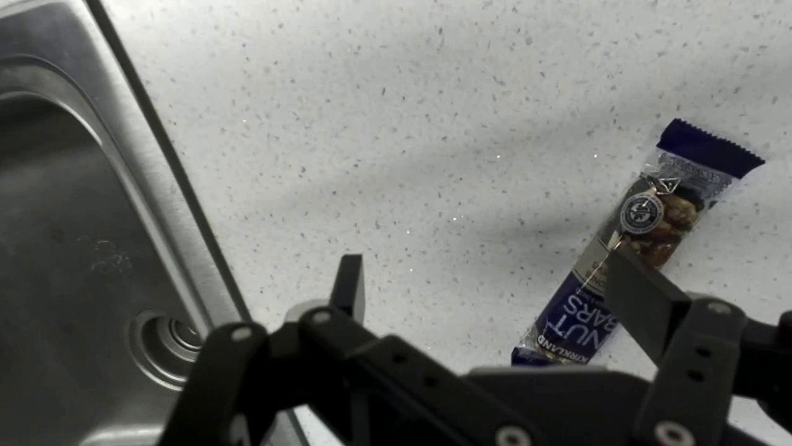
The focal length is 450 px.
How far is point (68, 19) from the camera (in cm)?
24.2
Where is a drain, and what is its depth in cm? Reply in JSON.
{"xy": [166, 342], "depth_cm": 55.5}
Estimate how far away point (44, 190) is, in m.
0.459
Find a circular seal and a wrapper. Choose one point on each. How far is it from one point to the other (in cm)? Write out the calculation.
Circular seal: at (641, 208), depth ≈ 21.4 cm
Wrapper: at (697, 163), depth ≈ 20.7 cm
Difference in the image plane ≈ 3.0 cm
Depth difference = 21.4 − 20.7 = 0.7 cm
Distance = √(difference in the image plane² + depth difference²) = √(3.0² + 0.7²) = 3.1 cm
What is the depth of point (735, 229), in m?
0.228
